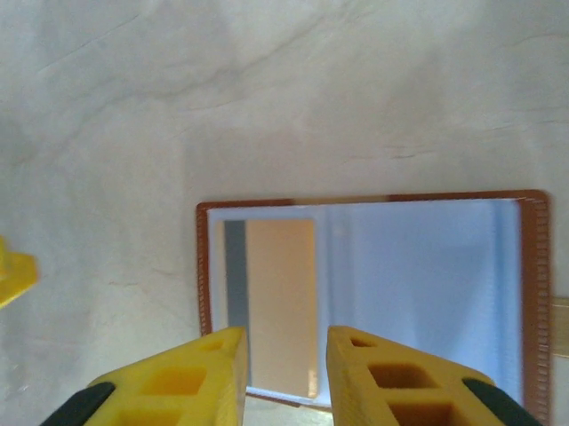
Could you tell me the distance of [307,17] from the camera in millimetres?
166

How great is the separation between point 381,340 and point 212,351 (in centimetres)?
3.8

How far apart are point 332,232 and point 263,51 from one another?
9.8 centimetres

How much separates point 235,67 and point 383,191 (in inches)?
3.98

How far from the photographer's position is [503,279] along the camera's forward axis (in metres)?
0.130

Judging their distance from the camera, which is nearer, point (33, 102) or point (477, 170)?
point (477, 170)

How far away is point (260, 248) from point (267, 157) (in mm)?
46

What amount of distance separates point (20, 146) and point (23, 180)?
26 mm

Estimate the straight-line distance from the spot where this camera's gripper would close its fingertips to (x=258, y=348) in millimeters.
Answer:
95

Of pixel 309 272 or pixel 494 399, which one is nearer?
pixel 494 399

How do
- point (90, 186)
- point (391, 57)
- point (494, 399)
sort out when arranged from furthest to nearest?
point (90, 186)
point (391, 57)
point (494, 399)

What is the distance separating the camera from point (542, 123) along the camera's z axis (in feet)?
0.424

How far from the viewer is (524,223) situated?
0.431ft

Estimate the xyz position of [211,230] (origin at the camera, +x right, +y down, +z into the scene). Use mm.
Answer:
(-38, 9, 192)

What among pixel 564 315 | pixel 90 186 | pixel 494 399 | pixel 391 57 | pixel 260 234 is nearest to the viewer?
pixel 494 399

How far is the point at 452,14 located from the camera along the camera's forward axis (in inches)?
5.51

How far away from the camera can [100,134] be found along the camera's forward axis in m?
0.228

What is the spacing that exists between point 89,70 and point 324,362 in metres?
0.231

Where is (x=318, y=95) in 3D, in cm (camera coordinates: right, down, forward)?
(1.8, -5.6, 16.5)

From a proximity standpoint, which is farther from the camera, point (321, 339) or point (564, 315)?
point (321, 339)

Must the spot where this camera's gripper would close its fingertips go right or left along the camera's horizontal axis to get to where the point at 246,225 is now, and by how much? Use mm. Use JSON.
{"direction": "left", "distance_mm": 19}

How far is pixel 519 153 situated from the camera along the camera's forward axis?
0.435ft

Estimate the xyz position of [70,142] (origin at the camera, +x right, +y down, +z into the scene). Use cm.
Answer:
(-14.6, -5.0, 24.1)

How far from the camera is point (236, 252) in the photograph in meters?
0.183

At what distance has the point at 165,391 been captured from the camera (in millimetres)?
71

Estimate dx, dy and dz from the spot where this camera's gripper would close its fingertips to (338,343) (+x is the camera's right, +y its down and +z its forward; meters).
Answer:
(0.012, -0.006, -0.014)

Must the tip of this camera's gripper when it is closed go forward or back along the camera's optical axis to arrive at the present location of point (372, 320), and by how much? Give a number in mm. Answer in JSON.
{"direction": "forward", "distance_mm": 57}
